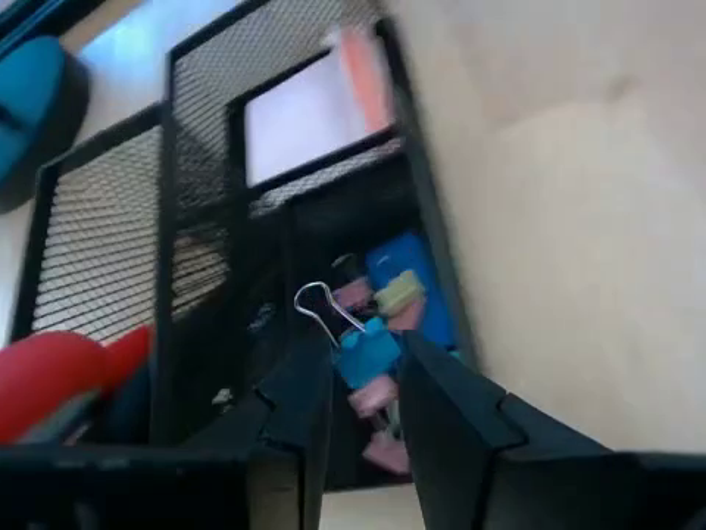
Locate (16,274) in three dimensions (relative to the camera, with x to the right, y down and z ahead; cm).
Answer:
(-23.9, 0.7, 32.0)

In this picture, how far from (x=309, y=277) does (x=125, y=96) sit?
0.23 meters

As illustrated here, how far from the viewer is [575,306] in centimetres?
16.3

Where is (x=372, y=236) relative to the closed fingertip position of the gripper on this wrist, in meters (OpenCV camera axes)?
(0.005, -0.032, 0.089)

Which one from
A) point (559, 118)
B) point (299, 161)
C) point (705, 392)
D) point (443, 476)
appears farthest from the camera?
point (299, 161)

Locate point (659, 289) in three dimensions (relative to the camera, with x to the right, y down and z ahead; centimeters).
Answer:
(9.6, 0.8, 15.4)

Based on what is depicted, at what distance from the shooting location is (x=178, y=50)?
0.23 metres

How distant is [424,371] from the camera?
82 millimetres

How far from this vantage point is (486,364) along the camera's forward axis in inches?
6.59

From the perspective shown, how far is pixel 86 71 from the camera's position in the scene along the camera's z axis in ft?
1.21

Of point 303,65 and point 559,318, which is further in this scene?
point 303,65

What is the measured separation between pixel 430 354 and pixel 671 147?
133mm

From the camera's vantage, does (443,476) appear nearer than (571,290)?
Yes

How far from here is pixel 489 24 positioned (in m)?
0.22

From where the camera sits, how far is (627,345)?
153 millimetres

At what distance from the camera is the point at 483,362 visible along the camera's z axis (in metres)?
0.17

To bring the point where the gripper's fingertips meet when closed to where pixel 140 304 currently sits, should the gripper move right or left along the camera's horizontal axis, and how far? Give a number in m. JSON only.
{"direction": "left", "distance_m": 0.121}

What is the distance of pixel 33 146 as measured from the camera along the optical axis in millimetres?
329

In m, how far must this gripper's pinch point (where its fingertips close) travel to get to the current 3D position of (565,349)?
0.08

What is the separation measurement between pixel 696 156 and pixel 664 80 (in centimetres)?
3.3

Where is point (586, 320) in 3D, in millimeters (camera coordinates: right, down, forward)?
(76, 18, 160)

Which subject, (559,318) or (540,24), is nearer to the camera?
(559,318)

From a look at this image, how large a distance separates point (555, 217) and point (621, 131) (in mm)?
39

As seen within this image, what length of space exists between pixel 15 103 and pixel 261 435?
0.42m

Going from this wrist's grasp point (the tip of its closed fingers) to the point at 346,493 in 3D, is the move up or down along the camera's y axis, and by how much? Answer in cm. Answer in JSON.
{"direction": "down", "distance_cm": 6.2}

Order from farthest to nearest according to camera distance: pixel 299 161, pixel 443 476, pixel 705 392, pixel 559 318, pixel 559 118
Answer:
pixel 299 161, pixel 559 118, pixel 559 318, pixel 705 392, pixel 443 476

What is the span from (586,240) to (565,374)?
4.7cm
